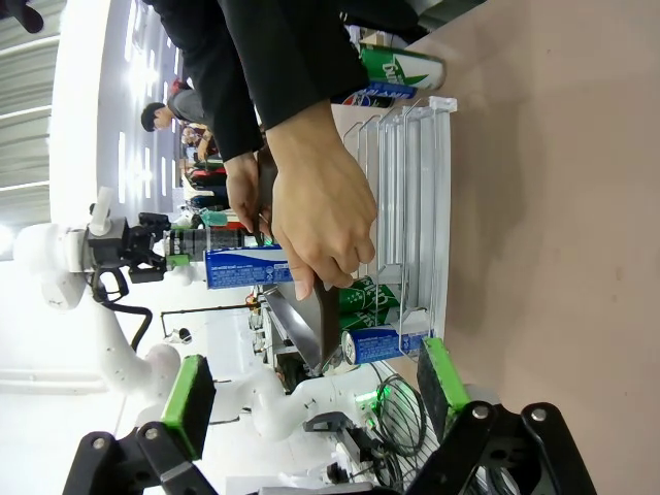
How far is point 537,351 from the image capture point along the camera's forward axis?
362 mm

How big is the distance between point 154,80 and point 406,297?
18.675ft

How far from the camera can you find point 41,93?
9.013 ft

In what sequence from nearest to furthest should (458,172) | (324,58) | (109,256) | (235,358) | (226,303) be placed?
(324,58) < (458,172) < (109,256) < (235,358) < (226,303)

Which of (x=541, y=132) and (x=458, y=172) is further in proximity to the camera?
(x=458, y=172)

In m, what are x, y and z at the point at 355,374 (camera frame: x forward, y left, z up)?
(1.116, -0.077, -0.367)

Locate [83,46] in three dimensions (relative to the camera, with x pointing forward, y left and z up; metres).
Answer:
(2.822, 2.544, 2.148)

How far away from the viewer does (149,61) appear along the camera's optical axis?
4.407 m

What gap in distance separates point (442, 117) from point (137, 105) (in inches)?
196.15

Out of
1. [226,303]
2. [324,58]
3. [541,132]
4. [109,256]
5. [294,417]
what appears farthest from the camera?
[226,303]

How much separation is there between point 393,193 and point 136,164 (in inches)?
190.36

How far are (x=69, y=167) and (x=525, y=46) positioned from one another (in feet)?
13.195

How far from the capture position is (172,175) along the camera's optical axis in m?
6.418

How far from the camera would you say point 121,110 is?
3.749 m

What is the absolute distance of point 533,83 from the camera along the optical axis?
1.087 ft

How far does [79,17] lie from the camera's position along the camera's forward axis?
2699 mm

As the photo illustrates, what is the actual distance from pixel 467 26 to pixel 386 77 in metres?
0.136

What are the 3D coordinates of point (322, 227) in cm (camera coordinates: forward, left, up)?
(34.8, 0.8, 2.6)

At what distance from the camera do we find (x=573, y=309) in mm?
315

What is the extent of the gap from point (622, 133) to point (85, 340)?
450.4 centimetres

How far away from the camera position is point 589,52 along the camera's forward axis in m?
0.254

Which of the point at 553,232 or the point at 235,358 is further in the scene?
the point at 235,358

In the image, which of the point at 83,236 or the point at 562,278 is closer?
the point at 562,278
